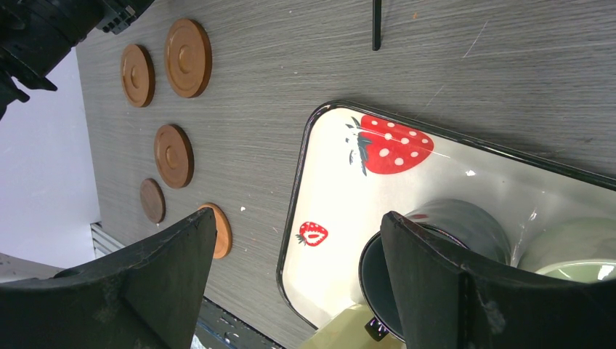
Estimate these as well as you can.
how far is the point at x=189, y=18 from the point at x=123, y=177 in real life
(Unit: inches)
16.4 in

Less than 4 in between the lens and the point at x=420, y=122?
no

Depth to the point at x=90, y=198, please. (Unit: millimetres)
884 mm

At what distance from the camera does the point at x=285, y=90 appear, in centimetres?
36.1 cm

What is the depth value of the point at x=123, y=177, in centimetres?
69.9 cm

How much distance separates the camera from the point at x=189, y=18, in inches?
17.6 in

